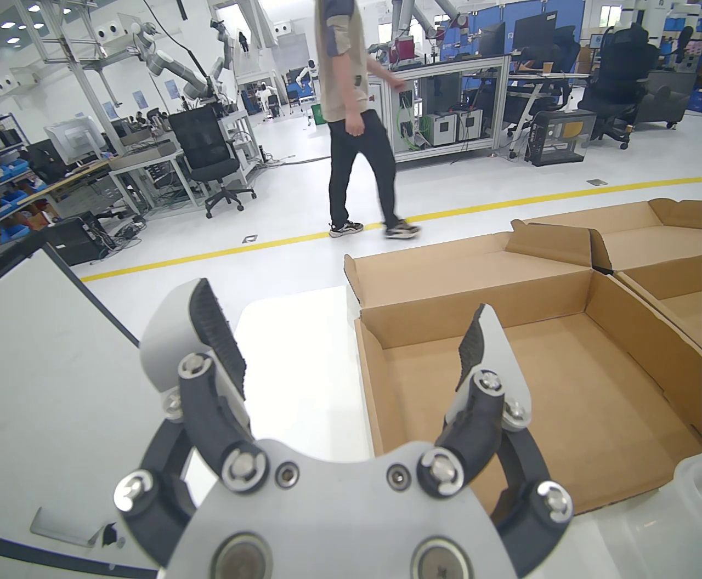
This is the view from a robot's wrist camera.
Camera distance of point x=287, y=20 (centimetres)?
~490.2 centimetres
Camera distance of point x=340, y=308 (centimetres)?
~46.1 centimetres
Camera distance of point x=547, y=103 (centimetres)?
~263.0 centimetres
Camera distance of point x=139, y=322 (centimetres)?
~167.2 centimetres
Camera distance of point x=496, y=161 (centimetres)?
~270.0 centimetres
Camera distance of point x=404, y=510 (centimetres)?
~5.3 centimetres
